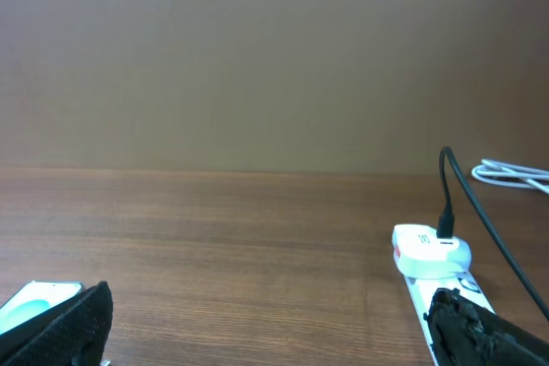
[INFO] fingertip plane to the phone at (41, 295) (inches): 7
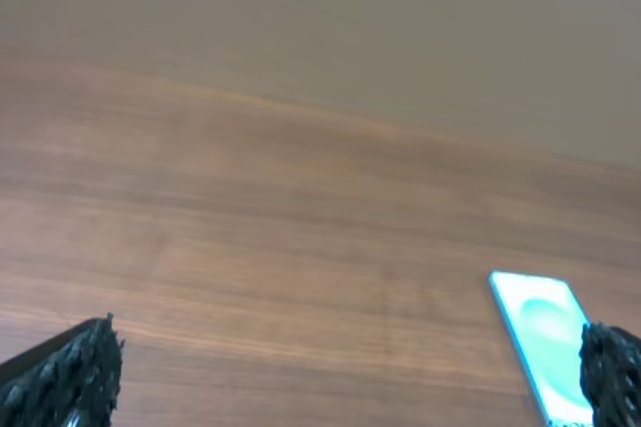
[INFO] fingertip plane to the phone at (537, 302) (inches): 9
